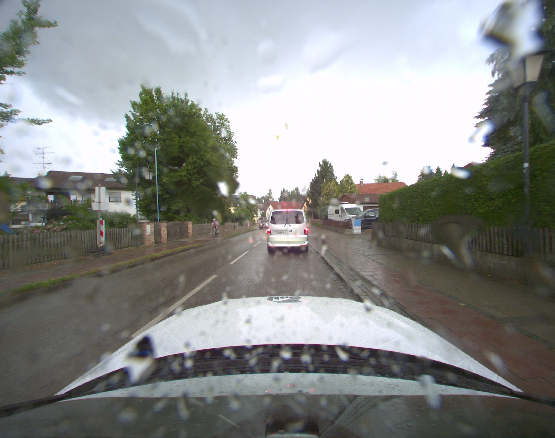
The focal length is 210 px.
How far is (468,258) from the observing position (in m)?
5.15

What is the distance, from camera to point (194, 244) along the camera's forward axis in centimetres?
1240

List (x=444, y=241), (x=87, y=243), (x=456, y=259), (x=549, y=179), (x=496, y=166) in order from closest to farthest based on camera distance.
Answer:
(x=549, y=179), (x=496, y=166), (x=456, y=259), (x=444, y=241), (x=87, y=243)

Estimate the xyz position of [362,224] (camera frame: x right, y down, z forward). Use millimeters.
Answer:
(7051, 560, 17978)

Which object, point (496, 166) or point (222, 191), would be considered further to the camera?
point (222, 191)

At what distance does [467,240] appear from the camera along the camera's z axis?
525 cm

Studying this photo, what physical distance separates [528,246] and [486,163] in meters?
1.99

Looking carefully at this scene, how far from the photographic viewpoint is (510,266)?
4176 mm

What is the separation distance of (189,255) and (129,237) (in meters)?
2.96

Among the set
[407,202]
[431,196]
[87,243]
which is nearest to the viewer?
[431,196]

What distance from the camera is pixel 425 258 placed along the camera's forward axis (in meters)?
6.51

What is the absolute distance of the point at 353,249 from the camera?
8856 mm

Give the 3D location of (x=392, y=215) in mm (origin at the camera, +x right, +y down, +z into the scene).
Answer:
(4874, -108, 9109)

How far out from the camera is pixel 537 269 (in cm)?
373

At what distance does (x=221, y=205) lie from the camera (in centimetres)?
2627

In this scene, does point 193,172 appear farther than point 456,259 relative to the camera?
Yes

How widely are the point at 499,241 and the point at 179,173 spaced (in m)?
17.3

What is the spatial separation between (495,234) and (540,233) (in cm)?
84

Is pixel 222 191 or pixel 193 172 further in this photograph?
pixel 222 191

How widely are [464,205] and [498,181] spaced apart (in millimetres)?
1005

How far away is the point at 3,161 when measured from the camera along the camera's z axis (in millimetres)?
6565

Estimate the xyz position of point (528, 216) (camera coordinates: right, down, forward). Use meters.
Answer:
(4.61, -0.02, 3.88)

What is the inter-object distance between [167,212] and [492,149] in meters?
19.2
